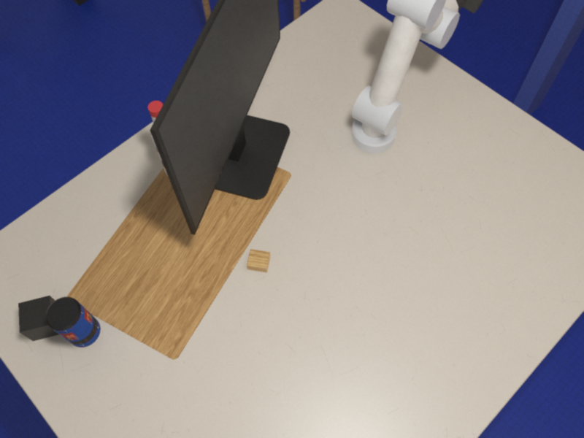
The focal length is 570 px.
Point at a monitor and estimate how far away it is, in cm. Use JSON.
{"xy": [221, 111], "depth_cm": 110.1}
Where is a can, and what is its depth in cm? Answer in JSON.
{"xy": [73, 322], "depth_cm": 105.2}
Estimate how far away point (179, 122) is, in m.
0.918
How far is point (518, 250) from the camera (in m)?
1.233
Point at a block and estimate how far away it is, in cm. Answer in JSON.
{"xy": [35, 318], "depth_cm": 112.0}
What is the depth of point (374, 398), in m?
1.095
